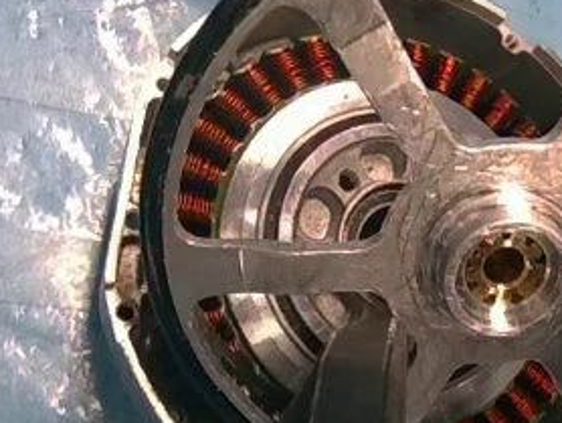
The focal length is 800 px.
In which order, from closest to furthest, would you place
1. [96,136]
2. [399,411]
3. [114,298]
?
[399,411], [114,298], [96,136]

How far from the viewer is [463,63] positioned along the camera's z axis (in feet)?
0.45

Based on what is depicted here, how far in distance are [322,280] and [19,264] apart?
0.08 metres

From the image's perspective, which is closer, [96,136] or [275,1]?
[275,1]

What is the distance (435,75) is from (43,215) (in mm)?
76

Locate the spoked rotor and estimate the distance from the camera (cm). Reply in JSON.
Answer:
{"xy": [496, 156], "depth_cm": 8.5}

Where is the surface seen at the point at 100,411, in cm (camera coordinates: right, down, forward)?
(-3.2, 3.7, 15.0)

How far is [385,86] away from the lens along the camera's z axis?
8.4 centimetres

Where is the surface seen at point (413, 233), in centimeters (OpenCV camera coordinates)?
(1.5, 0.3, 8.8)

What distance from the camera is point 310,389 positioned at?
77mm

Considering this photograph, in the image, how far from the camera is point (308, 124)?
146 mm

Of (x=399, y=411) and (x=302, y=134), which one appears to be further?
(x=302, y=134)

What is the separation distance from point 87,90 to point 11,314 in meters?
0.04

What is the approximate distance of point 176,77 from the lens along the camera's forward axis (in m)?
0.09

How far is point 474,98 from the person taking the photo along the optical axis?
0.14 m

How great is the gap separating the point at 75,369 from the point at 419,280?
0.08m

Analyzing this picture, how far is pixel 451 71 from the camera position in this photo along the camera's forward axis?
137 millimetres

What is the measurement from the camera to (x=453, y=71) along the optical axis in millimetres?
137
